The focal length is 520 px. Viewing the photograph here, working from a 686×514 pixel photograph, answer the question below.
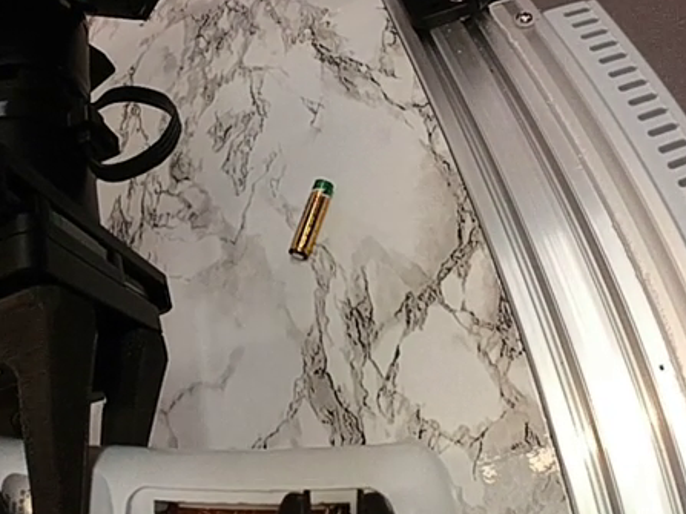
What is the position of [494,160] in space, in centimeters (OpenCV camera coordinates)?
(7.7, -4.8, 25.1)

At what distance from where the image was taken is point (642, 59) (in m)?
0.24

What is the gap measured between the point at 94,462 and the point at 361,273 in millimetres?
161

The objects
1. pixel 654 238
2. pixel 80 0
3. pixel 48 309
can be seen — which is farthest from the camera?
pixel 654 238

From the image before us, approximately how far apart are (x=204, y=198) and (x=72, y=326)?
20.7 centimetres

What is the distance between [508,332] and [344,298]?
0.258 feet

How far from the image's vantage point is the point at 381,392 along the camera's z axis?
0.22 meters

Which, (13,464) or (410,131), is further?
(410,131)

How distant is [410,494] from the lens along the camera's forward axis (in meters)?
0.10

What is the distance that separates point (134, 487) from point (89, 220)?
2.76 inches

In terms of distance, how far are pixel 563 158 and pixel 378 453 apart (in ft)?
0.61

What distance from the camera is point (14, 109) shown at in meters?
0.13

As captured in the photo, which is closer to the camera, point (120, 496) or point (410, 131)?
point (120, 496)

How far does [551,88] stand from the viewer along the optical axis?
25.6cm

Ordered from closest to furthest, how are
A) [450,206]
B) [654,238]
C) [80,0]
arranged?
1. [80,0]
2. [654,238]
3. [450,206]

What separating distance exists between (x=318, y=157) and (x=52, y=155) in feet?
0.57

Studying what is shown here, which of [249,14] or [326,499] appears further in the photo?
[249,14]

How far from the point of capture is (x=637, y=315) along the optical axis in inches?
7.78

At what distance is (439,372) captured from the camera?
0.22 metres

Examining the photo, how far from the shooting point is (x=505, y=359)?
0.691 ft

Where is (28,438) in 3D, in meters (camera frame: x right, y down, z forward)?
(-0.069, 0.041, 0.096)

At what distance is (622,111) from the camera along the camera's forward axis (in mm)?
237

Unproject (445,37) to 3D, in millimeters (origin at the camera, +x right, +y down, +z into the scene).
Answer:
(64, -134, 295)
